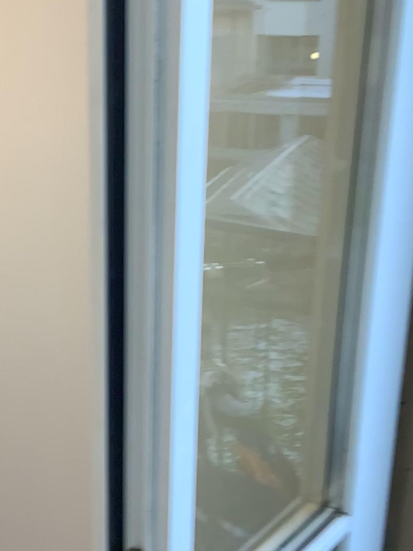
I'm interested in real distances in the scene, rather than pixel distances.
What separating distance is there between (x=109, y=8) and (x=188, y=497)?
0.48 meters

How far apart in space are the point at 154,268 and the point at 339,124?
0.41 m

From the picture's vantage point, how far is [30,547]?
208 centimetres

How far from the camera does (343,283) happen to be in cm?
105

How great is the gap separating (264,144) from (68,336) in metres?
0.70

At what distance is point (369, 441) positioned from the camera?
118 cm

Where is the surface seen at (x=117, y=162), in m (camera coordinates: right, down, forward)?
(-0.07, -0.09, 0.65)

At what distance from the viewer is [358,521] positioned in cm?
121

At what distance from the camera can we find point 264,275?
1.39 meters

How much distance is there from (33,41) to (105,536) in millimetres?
1150

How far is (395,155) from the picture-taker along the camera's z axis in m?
0.97

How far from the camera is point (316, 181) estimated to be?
3.86ft

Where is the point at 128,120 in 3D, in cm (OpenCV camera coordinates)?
(-6, -12, 64)

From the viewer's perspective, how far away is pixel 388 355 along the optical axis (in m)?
1.13

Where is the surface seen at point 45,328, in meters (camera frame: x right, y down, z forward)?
(-0.37, 0.12, 1.82)

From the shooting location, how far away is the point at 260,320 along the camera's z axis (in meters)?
1.42
